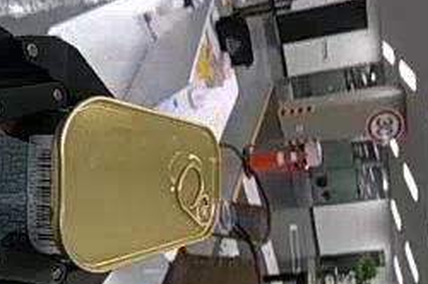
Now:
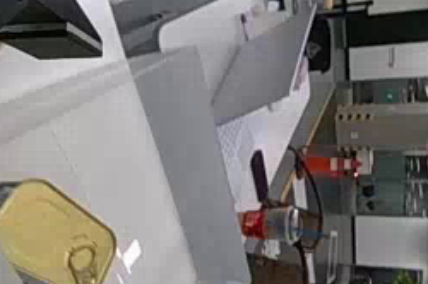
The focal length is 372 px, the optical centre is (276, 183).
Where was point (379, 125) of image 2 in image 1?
[321, 116]
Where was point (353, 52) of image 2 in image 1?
[287, 48]
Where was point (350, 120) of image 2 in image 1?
[292, 114]
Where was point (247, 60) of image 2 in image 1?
[154, 58]
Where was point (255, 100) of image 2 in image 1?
[160, 94]
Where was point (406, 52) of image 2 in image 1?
[337, 43]
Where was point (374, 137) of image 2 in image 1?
[317, 128]
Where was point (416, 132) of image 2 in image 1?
[357, 118]
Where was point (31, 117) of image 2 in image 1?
out of view
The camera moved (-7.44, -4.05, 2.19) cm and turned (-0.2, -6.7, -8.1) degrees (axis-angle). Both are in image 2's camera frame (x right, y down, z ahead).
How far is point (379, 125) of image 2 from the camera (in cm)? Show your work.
Same point in image 1: (321, 116)
Lens distortion: small
Corrected for the turn = (321, 116) rotated by (0.2, 6.7, 8.1) degrees = (375, 123)
Parallax in x = 375 - 379 = -4 px, too small to triangulate
Depth by eye ≈ 790.0 cm
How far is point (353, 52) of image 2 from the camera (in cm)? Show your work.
Same point in image 1: (287, 48)
Lens distortion: small
Corrected for the turn = (287, 48) rotated by (0.2, 6.7, 8.1) degrees = (350, 51)
Parallax in x = 350 - 353 = -3 px, too small to triangulate
Depth by eye ≈ 999.7 cm
